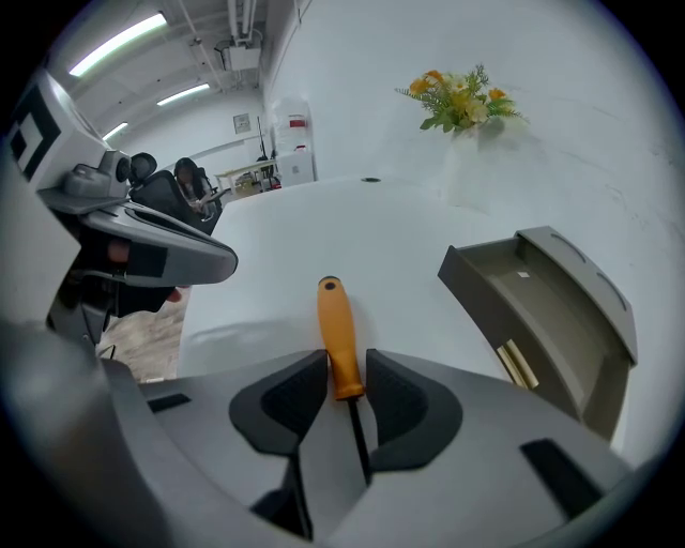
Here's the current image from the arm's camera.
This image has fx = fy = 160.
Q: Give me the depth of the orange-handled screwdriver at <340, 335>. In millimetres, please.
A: 115
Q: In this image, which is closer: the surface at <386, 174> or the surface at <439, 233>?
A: surface at <439, 233>
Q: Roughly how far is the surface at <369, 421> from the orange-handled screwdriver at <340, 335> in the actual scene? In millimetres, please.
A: 66
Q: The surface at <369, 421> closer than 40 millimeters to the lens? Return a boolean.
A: false
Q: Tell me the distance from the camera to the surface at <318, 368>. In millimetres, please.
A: 90
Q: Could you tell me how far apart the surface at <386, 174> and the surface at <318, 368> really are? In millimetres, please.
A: 696
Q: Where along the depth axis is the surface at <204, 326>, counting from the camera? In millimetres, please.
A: 131
